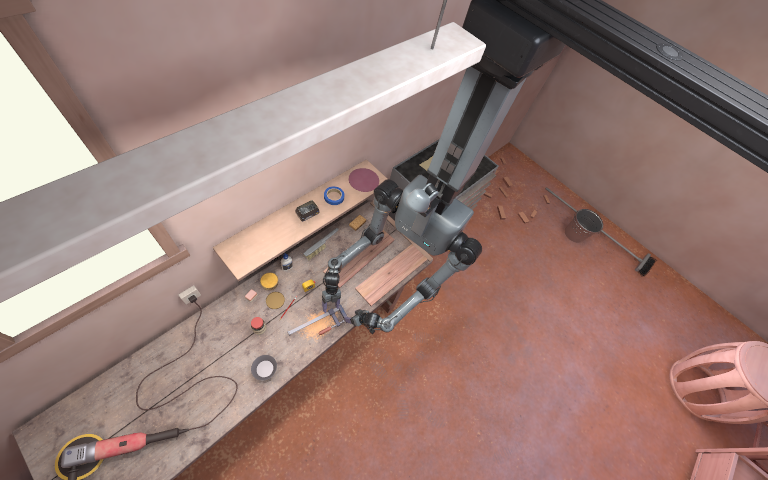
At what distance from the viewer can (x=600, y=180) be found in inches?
148.51

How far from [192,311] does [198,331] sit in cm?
12.8

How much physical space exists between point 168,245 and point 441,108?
5.969ft

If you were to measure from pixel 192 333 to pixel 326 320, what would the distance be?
71.9cm

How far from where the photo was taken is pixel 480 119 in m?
1.161

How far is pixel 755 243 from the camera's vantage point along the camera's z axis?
3.079m

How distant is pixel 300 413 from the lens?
2507 millimetres

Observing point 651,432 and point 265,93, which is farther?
point 651,432

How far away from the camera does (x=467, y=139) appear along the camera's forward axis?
124.1cm

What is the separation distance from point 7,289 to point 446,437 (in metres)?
2.668

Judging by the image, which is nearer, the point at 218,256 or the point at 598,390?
the point at 218,256

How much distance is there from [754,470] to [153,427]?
381.6 centimetres

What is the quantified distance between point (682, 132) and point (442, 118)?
7.115 ft

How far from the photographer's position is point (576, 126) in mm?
3656

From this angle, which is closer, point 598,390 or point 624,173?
point 598,390

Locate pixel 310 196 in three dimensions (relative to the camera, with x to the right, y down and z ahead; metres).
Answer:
(-0.403, -0.239, 1.974)

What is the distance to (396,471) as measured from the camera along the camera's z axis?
2.418 metres

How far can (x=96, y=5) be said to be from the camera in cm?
81.4

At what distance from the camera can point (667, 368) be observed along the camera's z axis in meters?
3.120

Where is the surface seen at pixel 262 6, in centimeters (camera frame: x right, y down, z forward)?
(-36.5, -70.1, 108.0)

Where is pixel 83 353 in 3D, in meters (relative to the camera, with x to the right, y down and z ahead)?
(-1.353, 0.511, 1.619)

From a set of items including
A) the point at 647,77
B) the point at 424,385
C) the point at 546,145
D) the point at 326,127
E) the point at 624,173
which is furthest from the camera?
the point at 546,145

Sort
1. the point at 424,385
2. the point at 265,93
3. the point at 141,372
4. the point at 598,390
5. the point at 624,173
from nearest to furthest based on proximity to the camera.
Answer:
the point at 265,93 → the point at 141,372 → the point at 424,385 → the point at 598,390 → the point at 624,173
